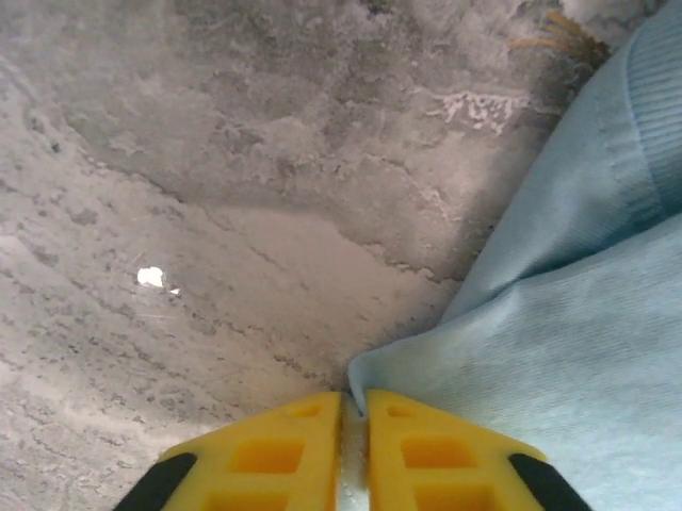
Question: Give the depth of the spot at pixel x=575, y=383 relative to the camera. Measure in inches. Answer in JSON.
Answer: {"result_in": 3.5}

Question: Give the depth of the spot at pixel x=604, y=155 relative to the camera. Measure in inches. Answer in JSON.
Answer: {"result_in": 2.6}

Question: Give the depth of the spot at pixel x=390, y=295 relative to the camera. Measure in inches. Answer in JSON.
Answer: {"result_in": 3.2}

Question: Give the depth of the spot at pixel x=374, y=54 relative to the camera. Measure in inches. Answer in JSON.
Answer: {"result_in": 2.5}

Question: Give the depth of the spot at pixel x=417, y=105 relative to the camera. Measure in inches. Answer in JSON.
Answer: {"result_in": 2.7}

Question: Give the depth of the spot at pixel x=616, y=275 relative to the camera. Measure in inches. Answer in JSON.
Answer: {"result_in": 3.0}

